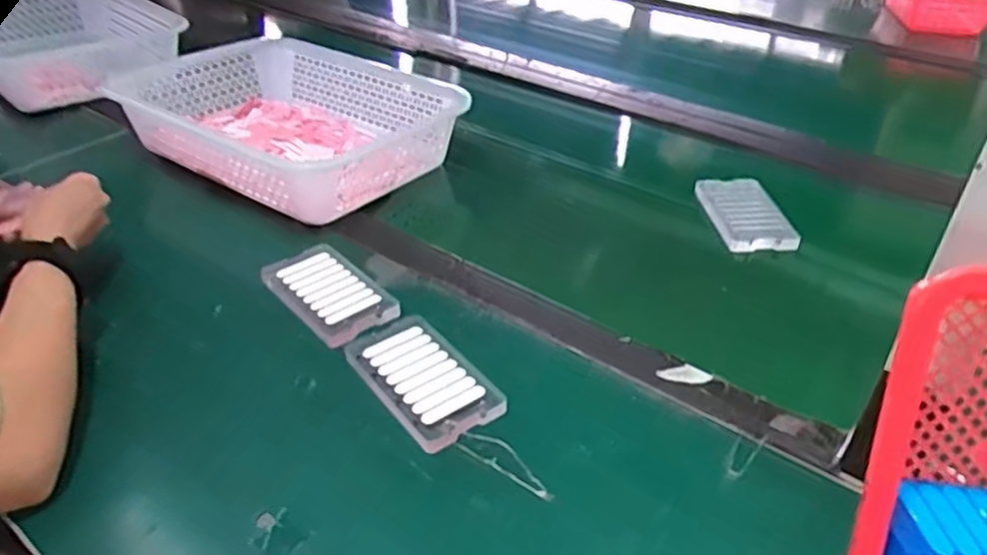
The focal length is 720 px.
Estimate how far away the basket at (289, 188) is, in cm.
82.9
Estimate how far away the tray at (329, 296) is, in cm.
60.9
